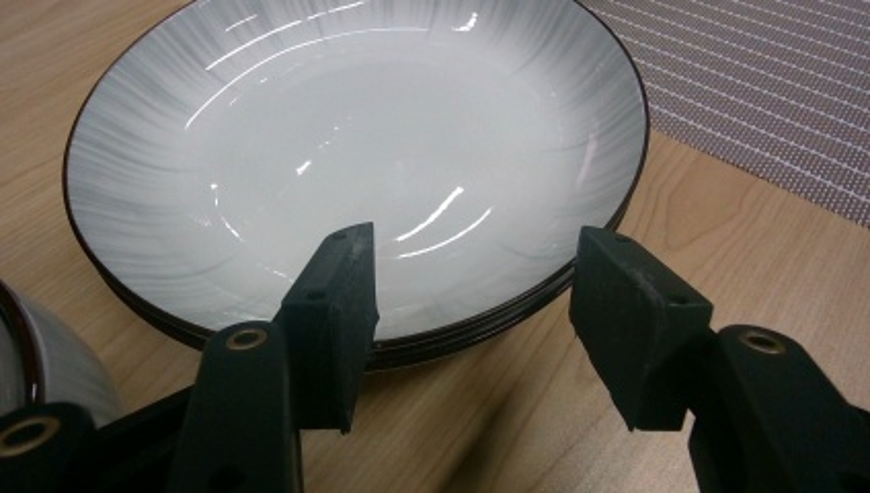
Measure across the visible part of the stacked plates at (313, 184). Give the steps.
Physical size ≈ 15.8 cm
Edge pixels: (64, 184), (635, 184)
Size in pixels = 635 − 64 = 571 px
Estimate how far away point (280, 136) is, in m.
0.172
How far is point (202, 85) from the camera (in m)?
0.175
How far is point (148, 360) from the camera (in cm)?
13.8
